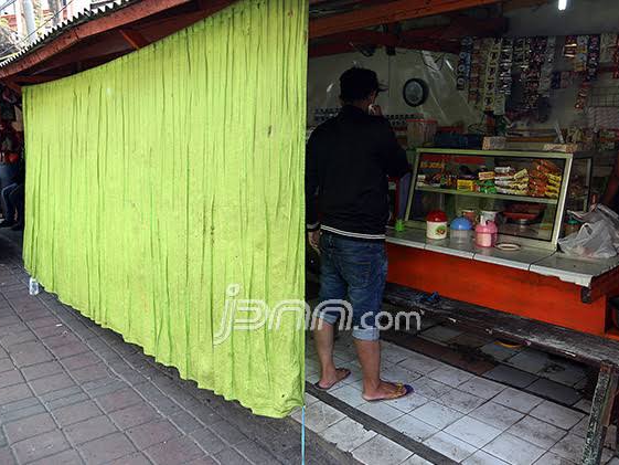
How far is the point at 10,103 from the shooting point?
8.84m

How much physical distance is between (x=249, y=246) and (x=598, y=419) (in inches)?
85.3

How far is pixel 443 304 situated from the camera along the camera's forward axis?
12.9 feet

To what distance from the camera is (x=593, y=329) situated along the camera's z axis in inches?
129

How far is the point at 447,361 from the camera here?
14.2 ft

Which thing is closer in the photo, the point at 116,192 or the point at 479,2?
the point at 479,2

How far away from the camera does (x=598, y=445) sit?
2771mm

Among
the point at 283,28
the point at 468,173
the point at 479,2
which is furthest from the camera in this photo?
the point at 468,173

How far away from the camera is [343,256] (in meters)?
3.45

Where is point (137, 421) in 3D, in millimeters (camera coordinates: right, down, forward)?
(-1225, 1343, 3642)

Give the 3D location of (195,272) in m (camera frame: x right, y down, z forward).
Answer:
(-0.74, 0.26, 3.33)

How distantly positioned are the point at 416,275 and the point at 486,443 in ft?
4.97

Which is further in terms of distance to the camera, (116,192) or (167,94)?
(116,192)

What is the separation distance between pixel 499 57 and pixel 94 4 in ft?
13.4

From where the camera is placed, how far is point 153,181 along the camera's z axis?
3673 millimetres

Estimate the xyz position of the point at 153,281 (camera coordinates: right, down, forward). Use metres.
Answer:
(-1.15, 0.36, 3.79)

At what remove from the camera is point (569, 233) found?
369 centimetres

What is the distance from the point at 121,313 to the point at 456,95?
15.1ft

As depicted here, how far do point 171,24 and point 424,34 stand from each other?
2992mm

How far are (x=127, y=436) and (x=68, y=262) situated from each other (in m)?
2.52

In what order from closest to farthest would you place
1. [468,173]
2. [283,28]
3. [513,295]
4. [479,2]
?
[283,28] → [479,2] → [513,295] → [468,173]

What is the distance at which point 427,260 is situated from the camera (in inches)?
166

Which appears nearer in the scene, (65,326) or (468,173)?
(468,173)
